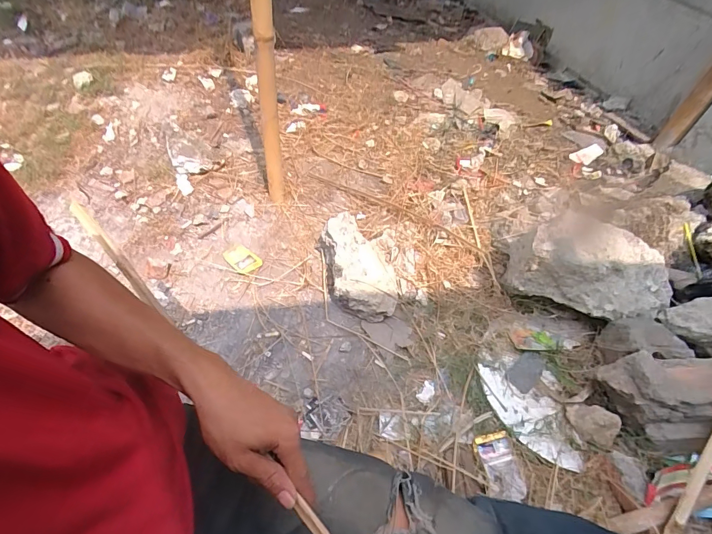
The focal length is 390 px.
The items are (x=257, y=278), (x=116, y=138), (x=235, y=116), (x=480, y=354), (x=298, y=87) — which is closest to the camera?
(x=480, y=354)

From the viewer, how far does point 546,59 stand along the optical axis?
1.958 meters

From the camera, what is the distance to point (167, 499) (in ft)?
1.164

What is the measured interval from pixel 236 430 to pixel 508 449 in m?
0.633

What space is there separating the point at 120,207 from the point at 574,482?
1.276 metres

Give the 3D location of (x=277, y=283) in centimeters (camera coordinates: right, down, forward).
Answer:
(-20.4, 4.4, 101.1)

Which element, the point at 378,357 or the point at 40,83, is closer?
the point at 378,357

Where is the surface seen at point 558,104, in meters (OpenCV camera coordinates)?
(0.886, -0.711, 1.691)

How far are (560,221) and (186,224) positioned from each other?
3.240 feet

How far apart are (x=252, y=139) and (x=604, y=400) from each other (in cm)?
125.3

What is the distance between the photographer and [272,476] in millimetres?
351

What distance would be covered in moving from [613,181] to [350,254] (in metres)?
1.031

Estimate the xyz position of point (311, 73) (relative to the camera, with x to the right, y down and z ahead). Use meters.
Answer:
(-0.187, -0.811, 1.620)

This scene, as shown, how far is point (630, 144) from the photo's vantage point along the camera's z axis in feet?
4.849

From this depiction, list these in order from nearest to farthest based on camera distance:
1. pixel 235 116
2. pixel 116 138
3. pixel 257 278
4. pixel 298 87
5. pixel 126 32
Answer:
pixel 257 278
pixel 116 138
pixel 235 116
pixel 298 87
pixel 126 32

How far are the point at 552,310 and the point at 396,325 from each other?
0.390 meters

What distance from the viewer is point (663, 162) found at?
4.601ft

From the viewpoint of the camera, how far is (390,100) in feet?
5.083

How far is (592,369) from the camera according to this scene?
85.2 cm

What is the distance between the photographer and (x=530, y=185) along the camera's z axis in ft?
4.383

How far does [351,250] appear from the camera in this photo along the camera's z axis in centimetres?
98.6

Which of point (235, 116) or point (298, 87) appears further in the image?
point (298, 87)

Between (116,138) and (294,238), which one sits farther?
(116,138)
